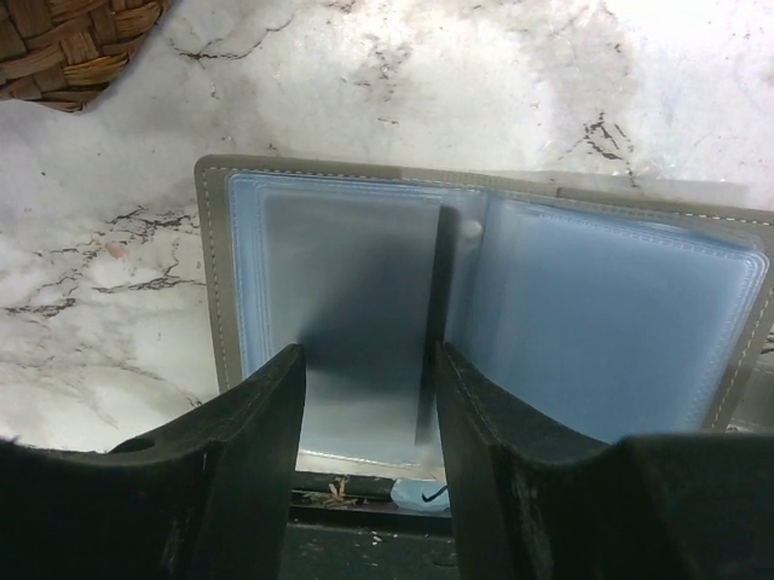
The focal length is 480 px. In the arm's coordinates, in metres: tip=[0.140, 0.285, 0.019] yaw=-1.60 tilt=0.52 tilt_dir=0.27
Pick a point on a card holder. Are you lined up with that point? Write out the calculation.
Card holder: pixel (608, 313)
Spot straight below the gripper: (372, 351)
Gap right in the picture ~ 0.065 m
Gap up in the picture ~ 0.022 m
Picture right, in the arm's axes = (cos(yaw), sin(yaw)) = (cos(-1.60), sin(-1.60)) = (-0.029, -1.000)
Picture up, in the arm's axes = (-sin(yaw), cos(yaw)) = (1.000, -0.029)
Move = gap right * picture right + gap up * picture up = 0.065 * (-0.029, -1.000) + 0.022 * (1.000, -0.029) = (0.020, -0.066) m
Target = tip + move = (0.140, 0.285) + (0.020, -0.066) = (0.160, 0.219) m
Distance to move = sqrt(0.020**2 + (-0.066)**2) = 0.069 m
Lined up (within 0.02 m)? 0.069 >= 0.02, so no
